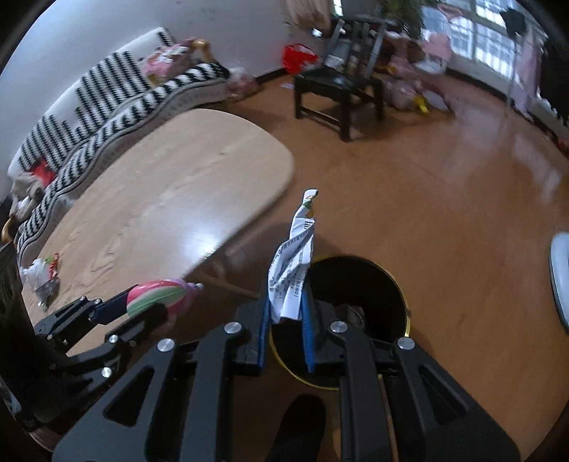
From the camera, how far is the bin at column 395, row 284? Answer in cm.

Roughly 33.5 cm.

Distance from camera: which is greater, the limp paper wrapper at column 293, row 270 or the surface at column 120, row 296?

The surface at column 120, row 296 is the farther one.

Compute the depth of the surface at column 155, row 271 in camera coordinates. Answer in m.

0.222 m.

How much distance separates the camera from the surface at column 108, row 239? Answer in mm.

That's 279 mm.

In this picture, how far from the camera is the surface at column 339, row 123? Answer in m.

About 0.945 m from the camera.

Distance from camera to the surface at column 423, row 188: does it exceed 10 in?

Yes.

